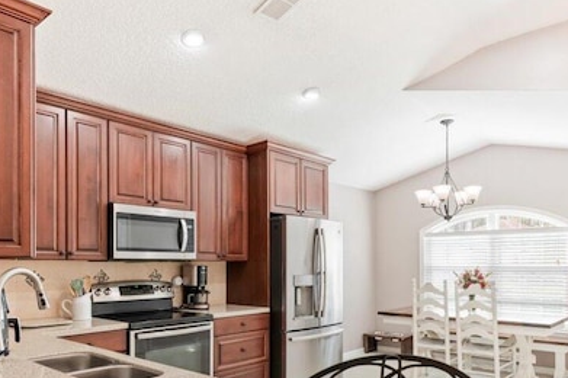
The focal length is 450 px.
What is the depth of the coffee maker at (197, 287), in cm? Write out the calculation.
Edges: (196, 264), (195, 309)
True span ≈ 40.1 cm
Span in pixels = √((196 − 195)² + (309 − 264)²) = 45 px
Distance = focal length × true span ÷ span in pixels = 450 × 40.1 ÷ 45 = 401.0 cm
